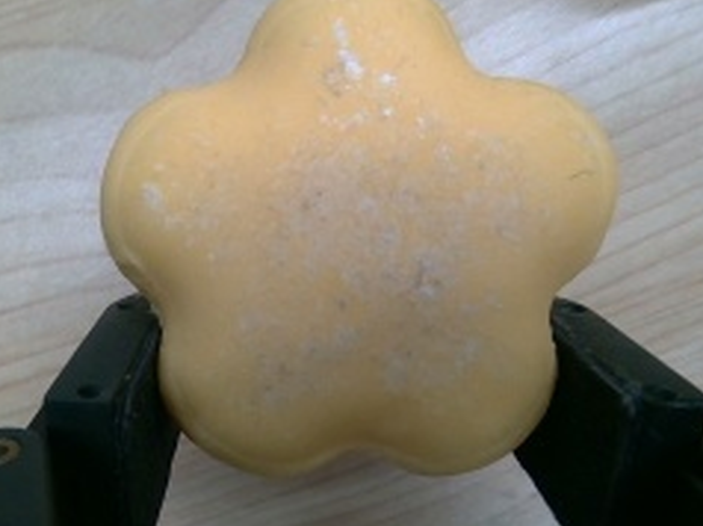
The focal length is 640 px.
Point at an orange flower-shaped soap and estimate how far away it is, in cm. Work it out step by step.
Position in the image: (361, 193)
Edges: (153, 104), (547, 391)
Span in the image = √((547 − 153)² + (391 − 104)²) = 487 px
True span ≈ 6.2 cm
Depth = focal length × true span / span in the image = 640 × 6.2 / 487 = 8.1 cm
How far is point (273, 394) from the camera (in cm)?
7.8
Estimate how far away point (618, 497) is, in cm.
7.4
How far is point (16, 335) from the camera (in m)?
0.131
